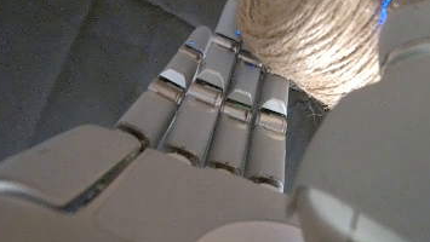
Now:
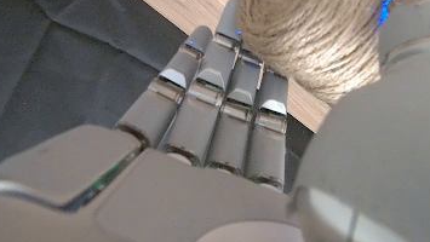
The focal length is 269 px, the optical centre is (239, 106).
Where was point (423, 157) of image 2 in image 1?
moved
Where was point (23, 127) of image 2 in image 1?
[78, 93]
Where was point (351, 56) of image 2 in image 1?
moved
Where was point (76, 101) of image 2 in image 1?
[128, 67]
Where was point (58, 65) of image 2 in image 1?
[110, 29]
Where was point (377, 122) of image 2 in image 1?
moved
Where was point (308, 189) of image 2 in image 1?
on the gripper
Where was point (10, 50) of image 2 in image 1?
[63, 12]
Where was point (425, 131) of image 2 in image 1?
moved
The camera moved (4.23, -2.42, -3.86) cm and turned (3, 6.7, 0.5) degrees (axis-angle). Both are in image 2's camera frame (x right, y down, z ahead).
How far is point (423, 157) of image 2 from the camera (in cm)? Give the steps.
In image 1: it moved, so can't triangulate
Depth by eye ~ 5.0 cm
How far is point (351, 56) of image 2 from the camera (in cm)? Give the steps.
In image 1: it moved, so can't triangulate
Depth by eye ~ 11.0 cm
